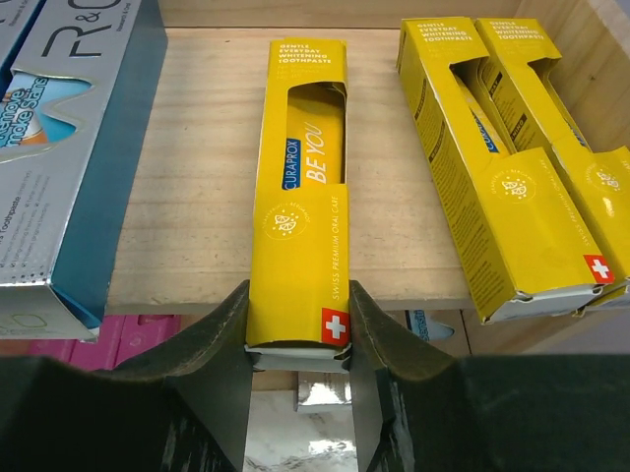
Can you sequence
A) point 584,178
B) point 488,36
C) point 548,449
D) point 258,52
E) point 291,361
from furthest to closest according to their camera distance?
point 258,52
point 488,36
point 584,178
point 291,361
point 548,449

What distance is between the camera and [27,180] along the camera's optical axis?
0.449 feet

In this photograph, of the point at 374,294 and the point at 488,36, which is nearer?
the point at 374,294

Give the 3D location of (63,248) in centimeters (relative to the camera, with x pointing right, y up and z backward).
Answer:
(-8.4, -0.3, -12.6)

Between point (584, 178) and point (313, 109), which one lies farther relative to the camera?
point (313, 109)

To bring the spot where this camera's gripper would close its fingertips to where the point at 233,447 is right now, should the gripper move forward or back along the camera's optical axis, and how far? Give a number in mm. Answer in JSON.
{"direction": "back", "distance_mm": 52}

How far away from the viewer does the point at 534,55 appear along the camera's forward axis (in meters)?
0.189

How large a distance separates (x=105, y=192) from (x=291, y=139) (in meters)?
0.079

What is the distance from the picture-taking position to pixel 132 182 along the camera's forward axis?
0.185 meters

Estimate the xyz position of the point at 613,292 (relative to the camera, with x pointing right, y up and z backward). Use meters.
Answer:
(0.103, -0.019, -0.133)

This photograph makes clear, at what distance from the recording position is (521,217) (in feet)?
0.459

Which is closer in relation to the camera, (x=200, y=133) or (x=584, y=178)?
(x=584, y=178)

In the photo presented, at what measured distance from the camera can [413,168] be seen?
197 mm

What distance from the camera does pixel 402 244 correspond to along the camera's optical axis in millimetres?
174

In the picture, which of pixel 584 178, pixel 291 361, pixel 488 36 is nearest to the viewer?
pixel 291 361

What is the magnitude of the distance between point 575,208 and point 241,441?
14.0 cm

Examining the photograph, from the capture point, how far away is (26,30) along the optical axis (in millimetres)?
180

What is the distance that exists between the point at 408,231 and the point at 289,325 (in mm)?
83

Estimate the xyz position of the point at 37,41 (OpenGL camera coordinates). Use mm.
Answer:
(-129, 90, -176)

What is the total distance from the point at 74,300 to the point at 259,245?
0.066 metres

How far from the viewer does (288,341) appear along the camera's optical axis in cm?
12.0

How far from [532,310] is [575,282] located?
1.8 centimetres

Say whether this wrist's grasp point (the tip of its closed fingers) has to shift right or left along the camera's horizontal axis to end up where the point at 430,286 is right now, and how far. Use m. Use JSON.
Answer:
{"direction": "right", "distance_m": 0.054}

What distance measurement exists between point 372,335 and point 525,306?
0.074 meters

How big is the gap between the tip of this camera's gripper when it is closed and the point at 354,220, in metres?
0.048

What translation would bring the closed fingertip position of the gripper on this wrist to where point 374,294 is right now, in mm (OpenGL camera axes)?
(30, -4, -13)

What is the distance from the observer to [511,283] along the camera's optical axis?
5.05 inches
